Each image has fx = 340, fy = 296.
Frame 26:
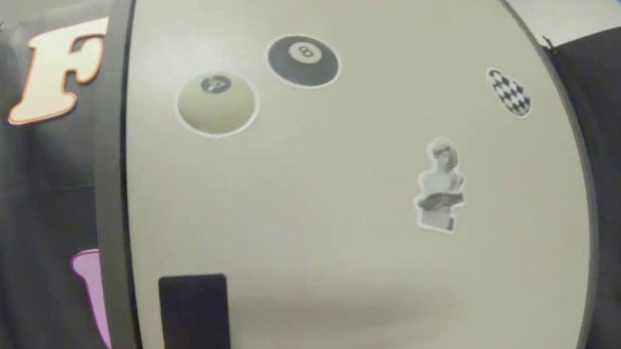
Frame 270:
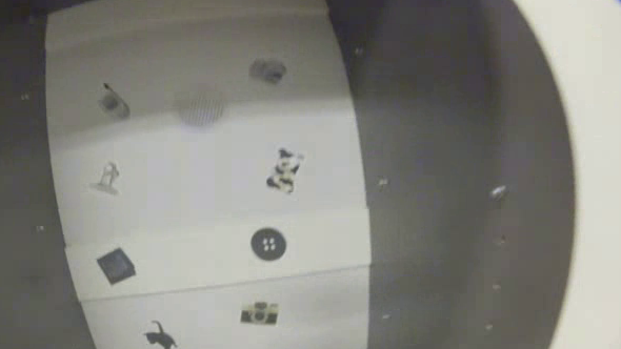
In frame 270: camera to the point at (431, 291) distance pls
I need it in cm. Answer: Seen from the camera, the point at (431, 291) lies at a depth of 25.9 cm.
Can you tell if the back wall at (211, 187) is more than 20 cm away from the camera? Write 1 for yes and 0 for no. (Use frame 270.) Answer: 1
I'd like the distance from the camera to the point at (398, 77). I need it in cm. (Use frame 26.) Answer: The estimated depth of the point at (398, 77) from the camera is 20.5 cm.
